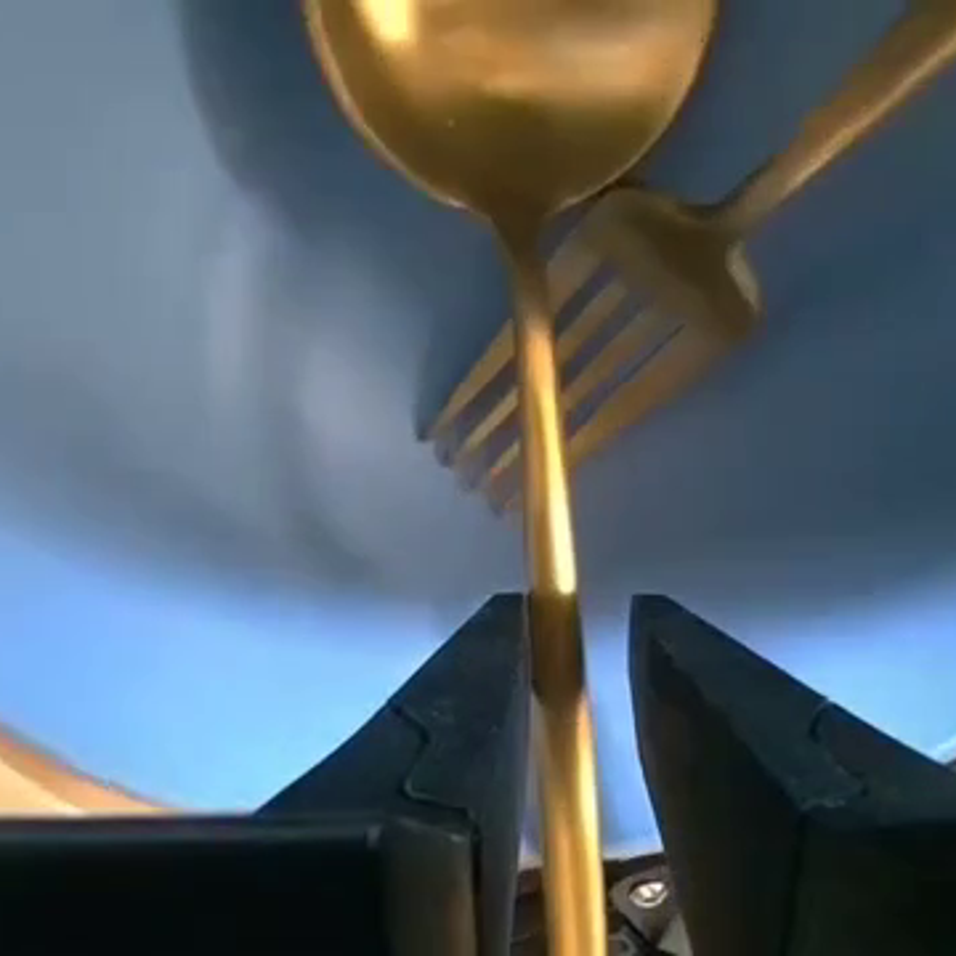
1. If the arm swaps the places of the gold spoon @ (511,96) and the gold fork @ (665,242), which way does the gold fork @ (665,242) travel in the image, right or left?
Left.
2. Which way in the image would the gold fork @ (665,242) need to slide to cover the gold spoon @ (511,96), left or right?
Left.
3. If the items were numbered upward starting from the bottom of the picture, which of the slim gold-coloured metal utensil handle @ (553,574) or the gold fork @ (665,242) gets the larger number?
The gold fork.
